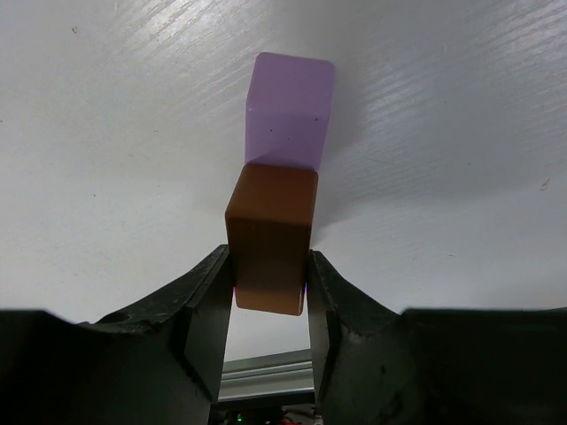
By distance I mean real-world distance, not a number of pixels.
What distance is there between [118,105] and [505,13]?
0.152m

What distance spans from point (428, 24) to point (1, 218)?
25.8 centimetres

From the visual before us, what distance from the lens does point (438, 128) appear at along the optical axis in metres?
0.143

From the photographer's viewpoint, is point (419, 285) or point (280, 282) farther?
point (419, 285)

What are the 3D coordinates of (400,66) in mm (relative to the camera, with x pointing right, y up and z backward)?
(44, 55, -128)

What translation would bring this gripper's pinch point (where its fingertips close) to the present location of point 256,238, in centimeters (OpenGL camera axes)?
(-0.3, 0.9, 2.7)

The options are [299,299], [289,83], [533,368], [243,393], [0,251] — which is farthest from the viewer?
[243,393]

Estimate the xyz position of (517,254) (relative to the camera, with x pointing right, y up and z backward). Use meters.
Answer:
(0.128, -0.021, -0.188)

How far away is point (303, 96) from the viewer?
0.123 metres

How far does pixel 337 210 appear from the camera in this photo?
0.594 feet

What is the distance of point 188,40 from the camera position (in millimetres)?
130

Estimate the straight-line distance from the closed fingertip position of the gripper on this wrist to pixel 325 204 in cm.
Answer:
4.7

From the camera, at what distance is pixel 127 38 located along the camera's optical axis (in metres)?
0.132

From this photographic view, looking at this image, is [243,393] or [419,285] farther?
[243,393]

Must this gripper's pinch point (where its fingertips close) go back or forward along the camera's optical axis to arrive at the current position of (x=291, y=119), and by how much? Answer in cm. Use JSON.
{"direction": "back", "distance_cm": 2.7}

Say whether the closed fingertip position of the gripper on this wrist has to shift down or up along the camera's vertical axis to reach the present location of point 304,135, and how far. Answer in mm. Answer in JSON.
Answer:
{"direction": "up", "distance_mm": 45}

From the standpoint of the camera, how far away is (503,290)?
0.211 metres

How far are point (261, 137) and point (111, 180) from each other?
0.102 m

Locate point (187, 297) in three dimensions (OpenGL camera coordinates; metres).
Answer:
(-0.024, -0.021, -0.088)

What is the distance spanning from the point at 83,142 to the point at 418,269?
0.194 meters

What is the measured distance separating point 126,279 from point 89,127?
0.126 meters

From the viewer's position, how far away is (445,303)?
0.227m

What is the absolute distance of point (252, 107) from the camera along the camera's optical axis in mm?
121

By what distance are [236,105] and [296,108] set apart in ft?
0.119

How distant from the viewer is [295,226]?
4.57 inches

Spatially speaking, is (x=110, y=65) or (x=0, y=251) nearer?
(x=110, y=65)

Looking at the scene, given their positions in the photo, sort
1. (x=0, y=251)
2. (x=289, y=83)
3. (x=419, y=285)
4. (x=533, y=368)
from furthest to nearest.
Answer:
1. (x=0, y=251)
2. (x=419, y=285)
3. (x=289, y=83)
4. (x=533, y=368)
